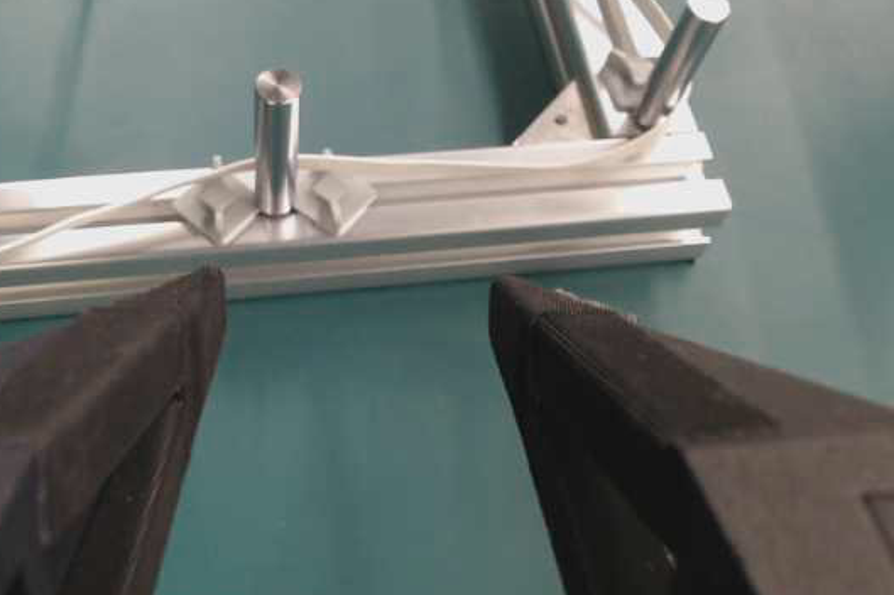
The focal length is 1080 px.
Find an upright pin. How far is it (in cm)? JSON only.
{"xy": [278, 139], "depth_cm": 28.7}
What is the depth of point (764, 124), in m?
0.388
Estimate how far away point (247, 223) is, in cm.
31.5
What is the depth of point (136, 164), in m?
0.361
